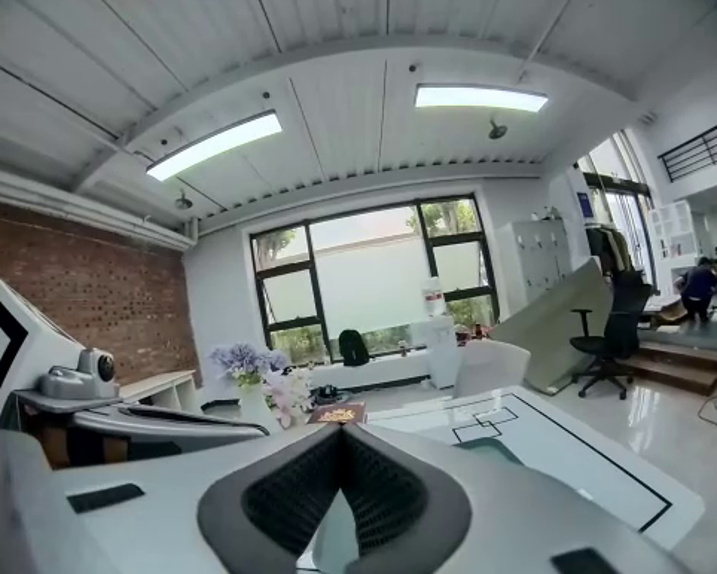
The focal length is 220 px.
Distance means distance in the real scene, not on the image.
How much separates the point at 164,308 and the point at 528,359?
3850 millimetres

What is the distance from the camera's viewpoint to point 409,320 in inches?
126.04

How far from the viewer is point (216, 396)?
2.854m

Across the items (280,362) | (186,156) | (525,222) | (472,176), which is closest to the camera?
(280,362)

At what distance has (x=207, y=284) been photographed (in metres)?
3.068

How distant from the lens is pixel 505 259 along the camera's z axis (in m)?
2.743

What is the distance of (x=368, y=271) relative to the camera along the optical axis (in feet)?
10.791

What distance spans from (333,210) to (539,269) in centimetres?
286.8

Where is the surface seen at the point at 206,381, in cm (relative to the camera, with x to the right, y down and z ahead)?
(-241.7, 144.1, 291.5)

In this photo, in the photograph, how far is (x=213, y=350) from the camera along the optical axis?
0.399 meters

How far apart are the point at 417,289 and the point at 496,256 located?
125.1 cm

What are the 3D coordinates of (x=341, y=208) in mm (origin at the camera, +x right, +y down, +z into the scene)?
(-244, -1152, 3271)

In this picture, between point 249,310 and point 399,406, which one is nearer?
point 399,406

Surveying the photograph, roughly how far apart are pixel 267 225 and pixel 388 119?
2.203m

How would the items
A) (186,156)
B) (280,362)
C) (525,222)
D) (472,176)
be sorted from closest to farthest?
1. (280,362)
2. (186,156)
3. (525,222)
4. (472,176)

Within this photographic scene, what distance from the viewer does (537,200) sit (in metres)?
2.967

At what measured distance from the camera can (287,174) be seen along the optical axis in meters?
2.694

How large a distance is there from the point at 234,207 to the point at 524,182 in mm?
4440

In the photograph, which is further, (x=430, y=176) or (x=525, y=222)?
(x=430, y=176)

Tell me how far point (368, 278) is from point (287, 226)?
4.907ft

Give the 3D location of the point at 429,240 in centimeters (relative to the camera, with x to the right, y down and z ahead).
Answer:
(103.9, -70.3, 327.8)

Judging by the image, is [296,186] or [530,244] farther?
[296,186]

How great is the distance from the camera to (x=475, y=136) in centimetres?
241.7
